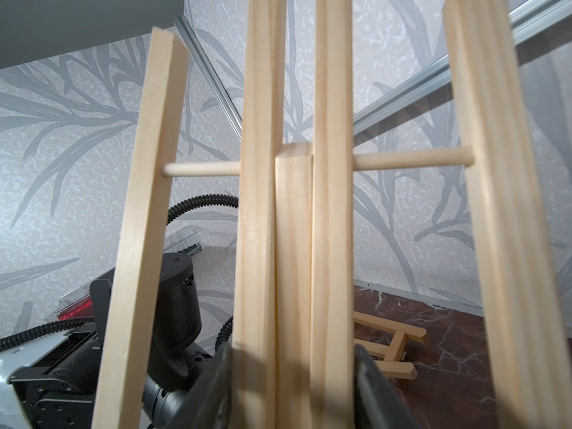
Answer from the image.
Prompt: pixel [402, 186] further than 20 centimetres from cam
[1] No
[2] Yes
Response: [2] Yes

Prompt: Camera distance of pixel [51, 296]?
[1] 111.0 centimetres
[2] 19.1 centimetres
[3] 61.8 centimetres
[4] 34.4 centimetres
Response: [3] 61.8 centimetres

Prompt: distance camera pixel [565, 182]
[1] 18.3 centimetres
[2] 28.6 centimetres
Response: [2] 28.6 centimetres

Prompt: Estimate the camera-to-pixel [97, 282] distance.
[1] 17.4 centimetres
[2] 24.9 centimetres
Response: [1] 17.4 centimetres

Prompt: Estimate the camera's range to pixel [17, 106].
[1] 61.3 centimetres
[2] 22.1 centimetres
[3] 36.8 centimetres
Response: [1] 61.3 centimetres

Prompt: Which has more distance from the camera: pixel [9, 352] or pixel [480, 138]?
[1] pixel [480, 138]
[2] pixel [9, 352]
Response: [2] pixel [9, 352]

